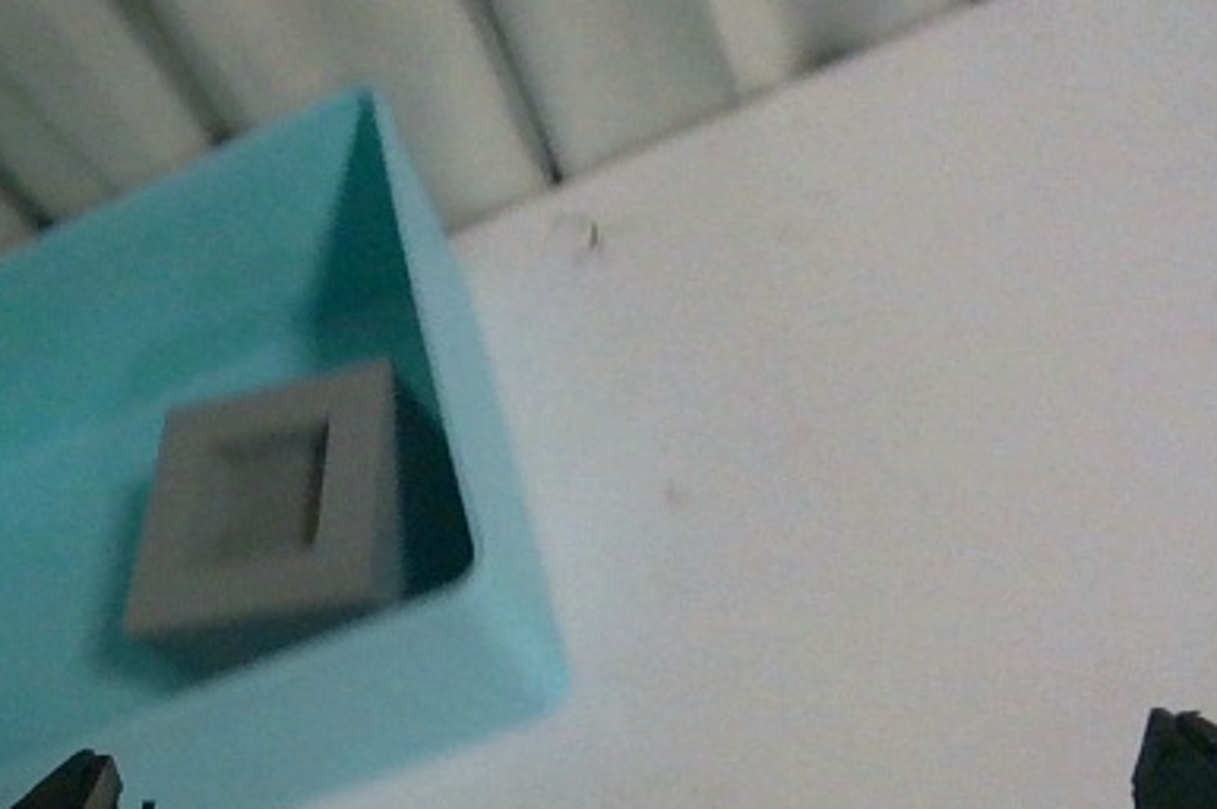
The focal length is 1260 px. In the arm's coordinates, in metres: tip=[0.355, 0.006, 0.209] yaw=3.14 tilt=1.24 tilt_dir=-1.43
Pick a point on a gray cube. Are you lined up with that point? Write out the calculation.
Gray cube: at (273, 526)
Going straight down, the gripper lands: below the image
Offset right in the image ≈ -0.164 m
Offset up in the image ≈ 0.207 m
Image right, in the arm's axes = (cos(yaw), sin(yaw)) = (cos(3.14), sin(3.14)) = (-1.000, 0.002)
Image up, in the arm's axes = (-sin(yaw), cos(yaw)) = (-0.002, -1.000)
Move = offset right × image right + offset up × image up = -0.164 × (-1.000, 0.002) + 0.207 × (-0.002, -1.000) = (0.164, -0.207) m
Goal = tip + move = (0.355, 0.006) + (0.164, -0.207) = (0.519, -0.201) m
Distance to move = √(0.164² + (-0.207)²) = 0.264 m
Lined up (within 0.02 m)? 0.264 ≥ 0.02, so no
